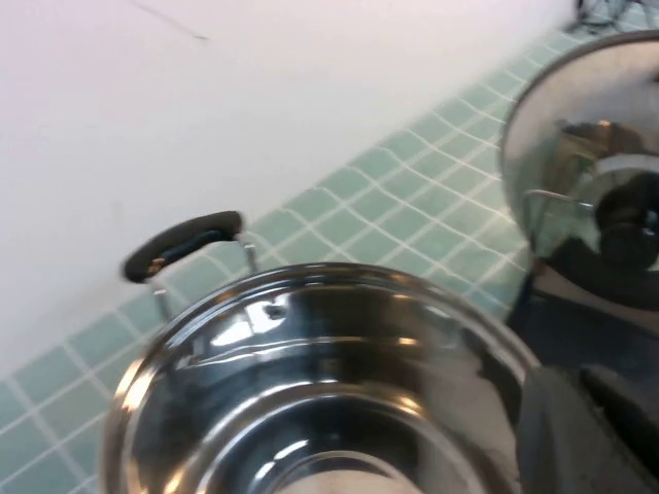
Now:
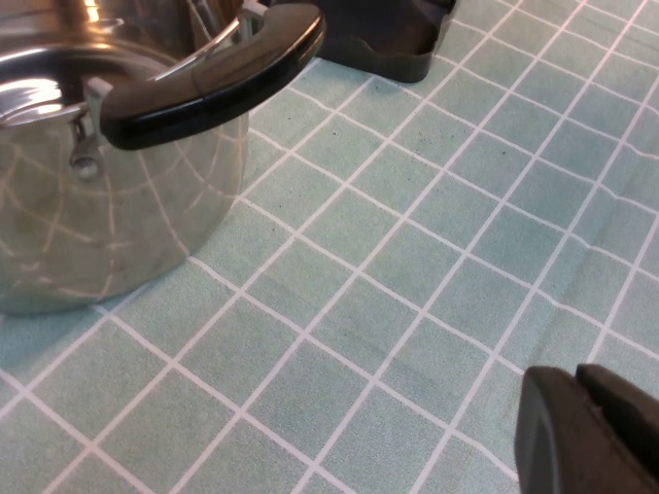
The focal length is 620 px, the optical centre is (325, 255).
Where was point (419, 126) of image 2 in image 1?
out of view
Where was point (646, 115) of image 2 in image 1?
out of view
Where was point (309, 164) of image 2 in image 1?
out of view
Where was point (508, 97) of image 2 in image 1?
out of view
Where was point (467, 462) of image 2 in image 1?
out of view
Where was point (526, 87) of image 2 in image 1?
out of view
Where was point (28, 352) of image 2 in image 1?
out of view
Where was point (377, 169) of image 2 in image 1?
out of view
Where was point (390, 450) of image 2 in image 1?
out of view
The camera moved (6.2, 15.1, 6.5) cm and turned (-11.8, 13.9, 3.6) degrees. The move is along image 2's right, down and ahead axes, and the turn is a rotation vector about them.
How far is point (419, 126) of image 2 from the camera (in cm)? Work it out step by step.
In image 1: out of view, so can't triangulate
Estimated depth ~ 42.2 cm
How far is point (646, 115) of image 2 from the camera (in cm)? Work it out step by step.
In image 1: out of view, so can't triangulate
Estimated depth ~ 45.0 cm
